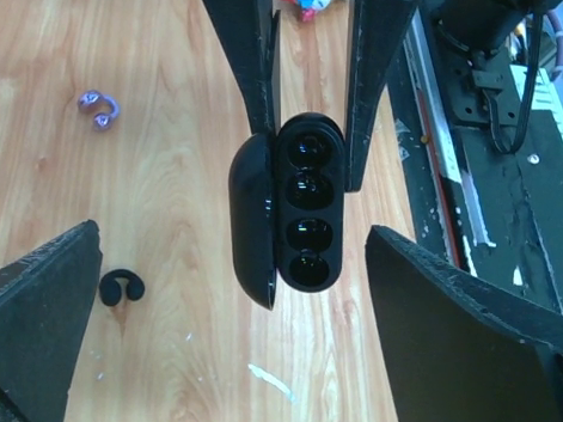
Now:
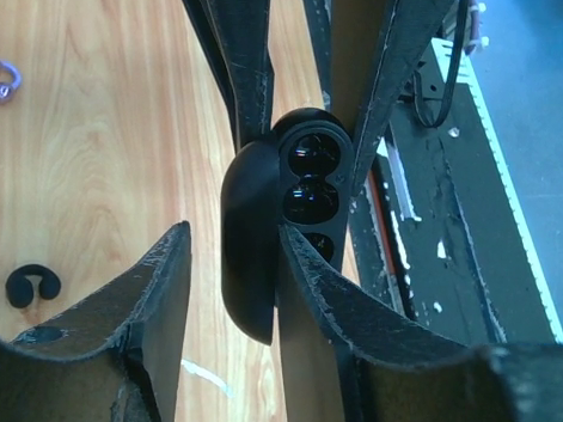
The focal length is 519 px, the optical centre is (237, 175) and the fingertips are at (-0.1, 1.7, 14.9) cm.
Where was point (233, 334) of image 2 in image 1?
[299, 343]
